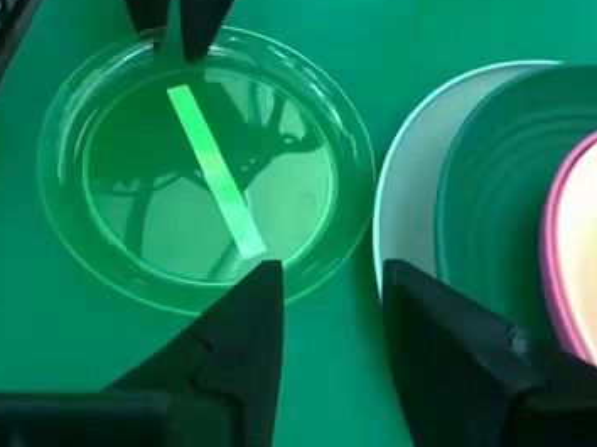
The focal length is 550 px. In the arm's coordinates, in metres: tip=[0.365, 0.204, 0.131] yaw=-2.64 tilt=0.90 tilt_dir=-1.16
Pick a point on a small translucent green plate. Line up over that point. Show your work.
Small translucent green plate: pixel (191, 167)
Going straight down, the gripper lands at: (263, 397)
Gap right in the image: about -0.039 m
Gap up in the image: about 0.106 m
Image right, in the arm's axes = (cos(yaw), sin(yaw)) = (cos(-2.64), sin(-2.64)) = (-0.877, -0.481)
Image up, in the arm's axes = (-sin(yaw), cos(yaw)) = (0.481, -0.877)
Move = gap right * image right + gap up * image up = -0.039 * (-0.877, -0.481) + 0.106 * (0.481, -0.877) = (0.085, -0.074) m
Goal = tip + move = (0.365, 0.204) + (0.085, -0.074) = (0.450, 0.130) m
Length of the move = sqrt(0.085^2 + (-0.074)^2) = 0.113 m
Lined up to begin with (within 0.02 m)? 0.113 >= 0.02, so no
